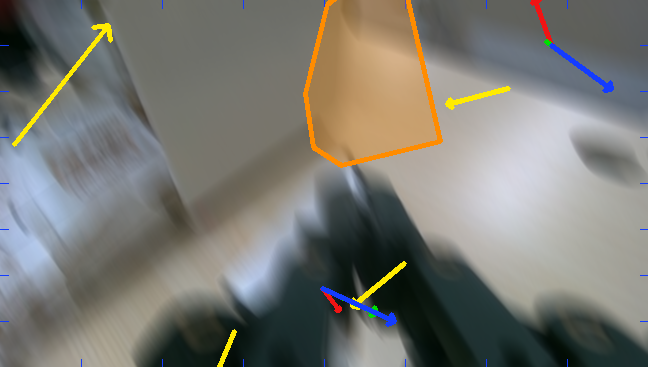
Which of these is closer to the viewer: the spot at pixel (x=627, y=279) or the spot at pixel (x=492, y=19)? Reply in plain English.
Pretty sure it's the spot at pixel (x=627, y=279).
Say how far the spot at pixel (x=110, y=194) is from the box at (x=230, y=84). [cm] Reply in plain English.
~8.1cm
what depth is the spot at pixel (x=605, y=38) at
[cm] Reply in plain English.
The depth is 107.9cm.
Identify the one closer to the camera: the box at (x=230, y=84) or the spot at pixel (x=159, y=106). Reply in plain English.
Closer: the spot at pixel (x=159, y=106)
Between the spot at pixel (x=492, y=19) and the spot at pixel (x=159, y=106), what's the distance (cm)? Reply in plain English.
approx 144.8cm
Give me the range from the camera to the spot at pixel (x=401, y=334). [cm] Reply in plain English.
Roughly 17.6cm.
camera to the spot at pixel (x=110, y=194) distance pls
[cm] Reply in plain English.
The depth is 15.8cm.
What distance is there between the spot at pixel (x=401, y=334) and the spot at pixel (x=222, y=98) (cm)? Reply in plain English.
roughly 15.9cm
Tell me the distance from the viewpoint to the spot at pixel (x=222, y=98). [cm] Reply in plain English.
Around 18.0cm.
